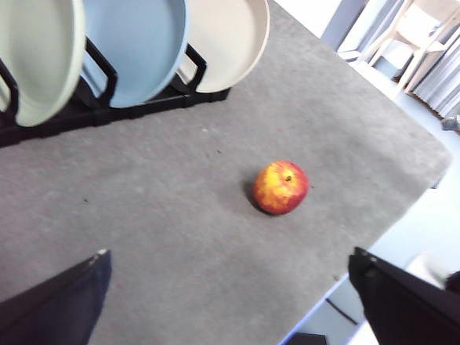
- gripper translation to the green plate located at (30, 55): Left by 23.6 centimeters, up by 7.2 centimeters, forward by 33.3 centimeters.
- lateral correction for the apple: Right.
- viewer distance to the apple: 46.4 centimeters.
